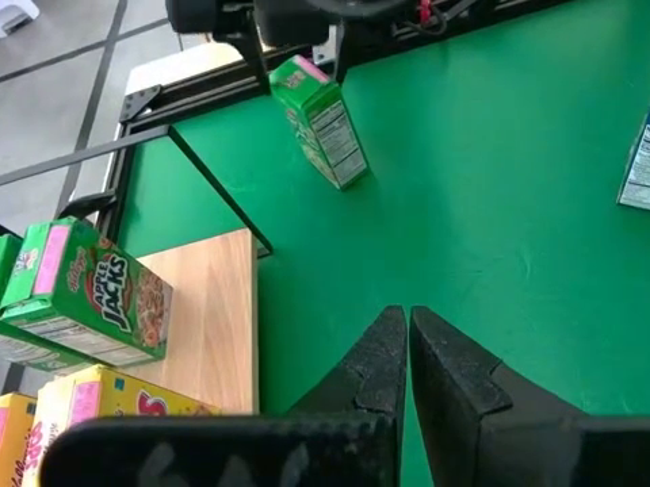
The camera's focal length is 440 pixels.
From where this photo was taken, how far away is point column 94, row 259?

It's roughly 34.5 cm from the lens.

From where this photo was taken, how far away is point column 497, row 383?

It's roughly 6.4 cm from the lens.

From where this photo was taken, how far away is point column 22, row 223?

It's roughly 210.5 cm from the lens.

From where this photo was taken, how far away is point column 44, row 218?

It's roughly 207.7 cm from the lens.

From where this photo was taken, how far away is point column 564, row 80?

It's roughly 46.4 cm from the lens.

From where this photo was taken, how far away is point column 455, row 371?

It's roughly 6.9 cm from the lens.

